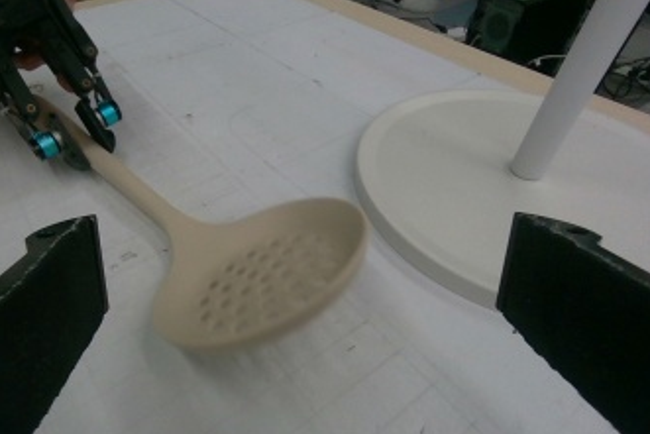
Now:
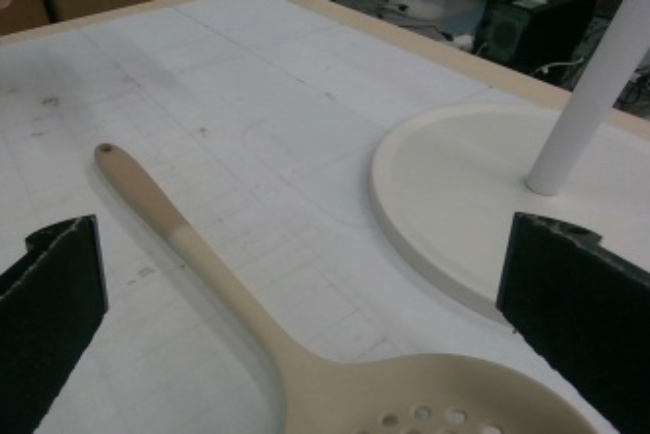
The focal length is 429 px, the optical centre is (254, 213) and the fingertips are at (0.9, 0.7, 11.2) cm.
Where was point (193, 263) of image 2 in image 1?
[178, 249]
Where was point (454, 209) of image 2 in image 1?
[438, 193]
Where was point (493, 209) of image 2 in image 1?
[477, 193]
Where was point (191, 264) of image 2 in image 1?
[174, 249]
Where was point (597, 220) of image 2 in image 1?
[583, 207]
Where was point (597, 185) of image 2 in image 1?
[581, 171]
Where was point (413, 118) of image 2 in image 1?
[400, 104]
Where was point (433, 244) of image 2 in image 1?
[416, 228]
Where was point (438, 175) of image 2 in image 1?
[424, 160]
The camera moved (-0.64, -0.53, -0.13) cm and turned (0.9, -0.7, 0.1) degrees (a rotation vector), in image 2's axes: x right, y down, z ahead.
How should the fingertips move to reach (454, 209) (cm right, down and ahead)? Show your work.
Same point in image 1: (438, 193)
Lens distortion: small
With the camera's turn undone = (438, 193) rotated by (-0.9, 0.7, -0.1) degrees = (444, 199)
Shift in x = 444 - 454 = -10 px
Pixels from centre = 444 - 254 = 190 px
Depth = (focal length * move right - pixels from centre * move ahead) / shift = (429 * (-0.64) - 190 * (-0.13)) / (-10) = (-274.56 - (-24.7)) / (-10) = -249.86 / (-10) = 25.0 cm
Right of the camera = (x - centre x) * depth / focal length = (454 - 254) * 25.0 / 429 = 11.7 cm
Down from the camera = (y - centre y) * depth / focal length = (209 - 213) * 25.0 / 429 = -0.2 cm
Offset = (right, down, depth) - fingertips = (11.7, -0.2, 25.0) - (0.9, 0.7, 11.2) = (10.8, -0.9, 13.8) cm
Between the fingers? no
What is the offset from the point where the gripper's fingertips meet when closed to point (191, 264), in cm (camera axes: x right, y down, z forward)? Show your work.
Same point in image 1: (174, 249)
Lens distortion: small
With the camera's turn undone = (174, 249) rotated by (-0.9, 0.7, -0.1) degrees = (179, 256)
Shift in x = 179 - 191 = -12 px
Pixels from centre = 179 - 254 = -75 px
Depth = (focal length * move right - pixels from centre * move ahead) / shift = (429 * (-0.64) - (-75) * (-0.13)) / (-12) = (-274.56 - 9.75) / (-12) = -284.31 / (-12) = 23.7 cm
Right of the camera = (x - centre x) * depth / focal length = (191 - 254) * 23.7 / 429 = -3.5 cm
Down from the camera = (y - centre y) * depth / focal length = (264 - 213) * 23.7 / 429 = 2.8 cm
Offset = (right, down, depth) - fingertips = (-3.5, 2.8, 23.7) - (0.9, 0.7, 11.2) = (-4.4, 2.1, 12.5) cm
Between the fingers? no
